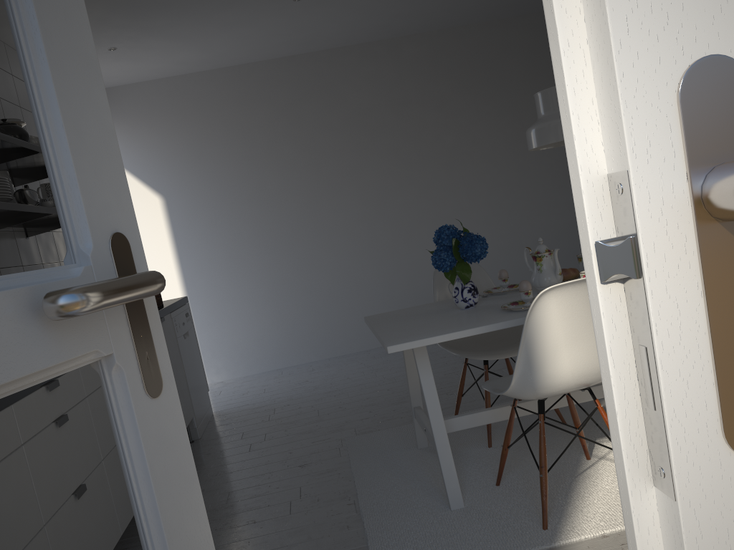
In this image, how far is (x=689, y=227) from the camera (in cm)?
34

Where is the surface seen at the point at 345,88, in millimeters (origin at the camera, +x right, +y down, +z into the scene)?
(-178, -1785, 5360)

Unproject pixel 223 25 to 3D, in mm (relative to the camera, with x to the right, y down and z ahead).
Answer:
(-963, -1849, 4277)

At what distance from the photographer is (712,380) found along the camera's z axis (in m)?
0.35

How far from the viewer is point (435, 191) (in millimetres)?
5526

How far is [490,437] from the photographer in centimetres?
283

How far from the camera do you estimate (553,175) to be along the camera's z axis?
5.61 metres

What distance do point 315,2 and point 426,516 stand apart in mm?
3378

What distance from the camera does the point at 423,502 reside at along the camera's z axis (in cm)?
243

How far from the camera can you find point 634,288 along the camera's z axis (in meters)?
0.35

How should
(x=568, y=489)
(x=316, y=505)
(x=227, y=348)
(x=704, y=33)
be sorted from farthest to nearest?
(x=227, y=348), (x=316, y=505), (x=568, y=489), (x=704, y=33)

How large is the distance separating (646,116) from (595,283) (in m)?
0.09

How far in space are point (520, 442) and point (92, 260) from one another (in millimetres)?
2392

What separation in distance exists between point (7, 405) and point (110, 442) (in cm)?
74

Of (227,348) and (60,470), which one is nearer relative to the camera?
(60,470)

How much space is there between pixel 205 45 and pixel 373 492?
3.52 m

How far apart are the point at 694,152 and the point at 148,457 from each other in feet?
2.29

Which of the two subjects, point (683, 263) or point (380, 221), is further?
point (380, 221)

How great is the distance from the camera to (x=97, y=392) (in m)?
2.36

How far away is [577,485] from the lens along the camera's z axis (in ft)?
7.58

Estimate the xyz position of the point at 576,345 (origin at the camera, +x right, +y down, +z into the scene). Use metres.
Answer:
(0.66, 0.14, 1.99)

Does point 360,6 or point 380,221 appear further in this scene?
point 380,221

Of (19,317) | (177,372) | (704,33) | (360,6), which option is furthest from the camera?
(360,6)
